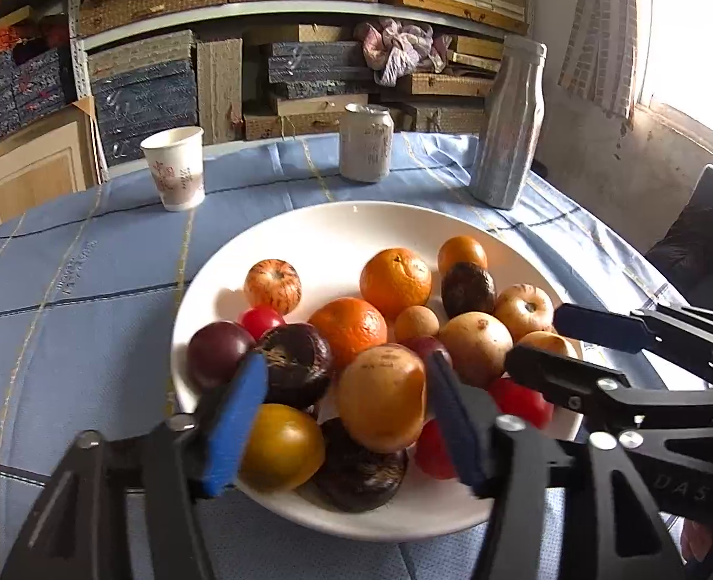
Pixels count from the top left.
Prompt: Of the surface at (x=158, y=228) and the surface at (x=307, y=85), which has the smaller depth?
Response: The surface at (x=158, y=228)

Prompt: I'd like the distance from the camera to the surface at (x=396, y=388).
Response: About 11.7 cm

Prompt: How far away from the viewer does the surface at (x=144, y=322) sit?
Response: About 21.4 cm

